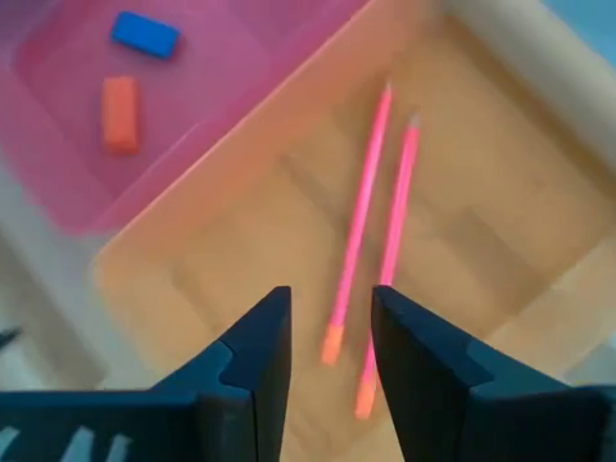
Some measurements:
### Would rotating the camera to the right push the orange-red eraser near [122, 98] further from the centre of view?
yes

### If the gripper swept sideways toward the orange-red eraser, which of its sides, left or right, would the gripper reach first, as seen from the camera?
right

